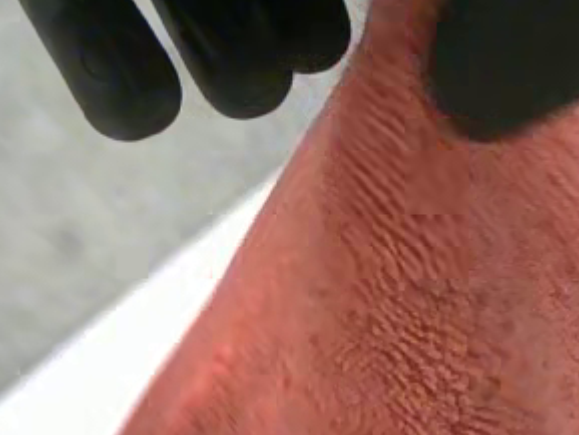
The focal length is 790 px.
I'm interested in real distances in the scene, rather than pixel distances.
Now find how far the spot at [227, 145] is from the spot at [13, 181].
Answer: roughly 215 millimeters
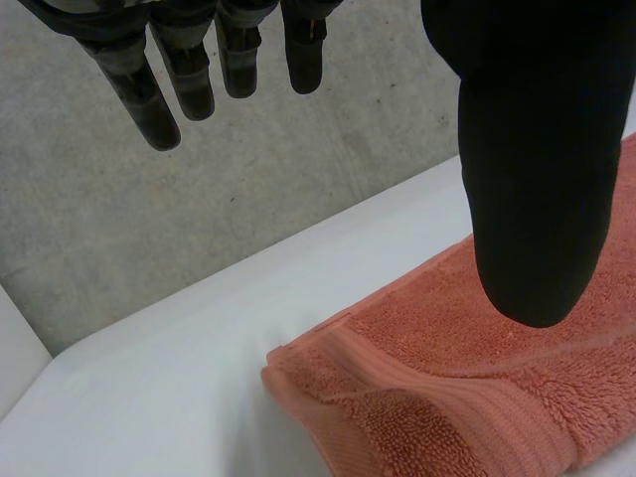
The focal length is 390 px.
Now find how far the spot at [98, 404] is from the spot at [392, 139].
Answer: roughly 597 millimeters
